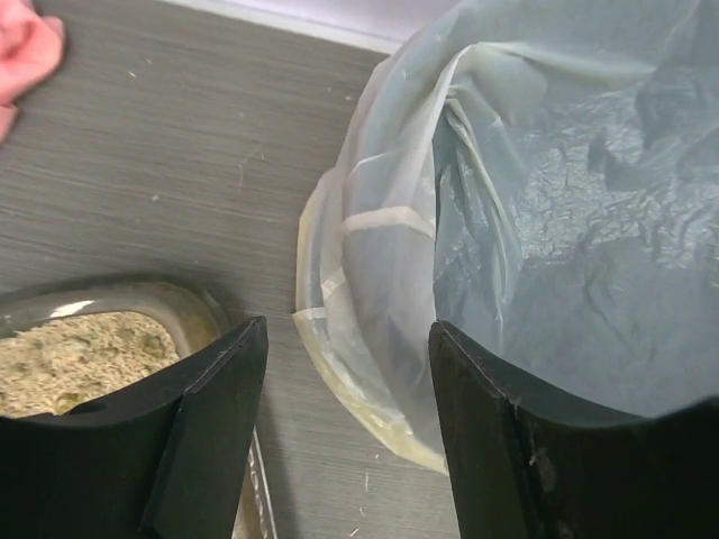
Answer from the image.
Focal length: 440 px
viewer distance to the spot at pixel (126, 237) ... 423 millimetres
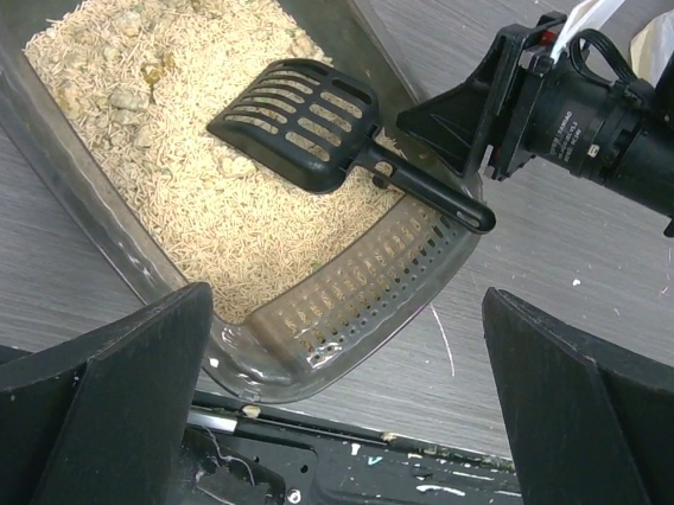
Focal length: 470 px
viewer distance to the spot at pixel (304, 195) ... 378 millimetres
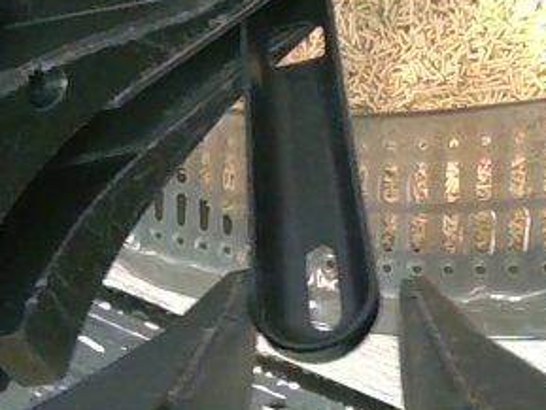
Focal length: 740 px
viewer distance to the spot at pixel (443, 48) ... 273 millimetres
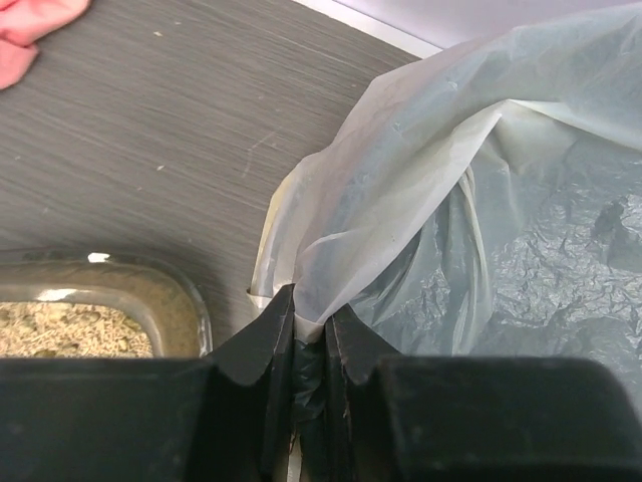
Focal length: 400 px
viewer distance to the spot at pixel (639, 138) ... 214 millimetres
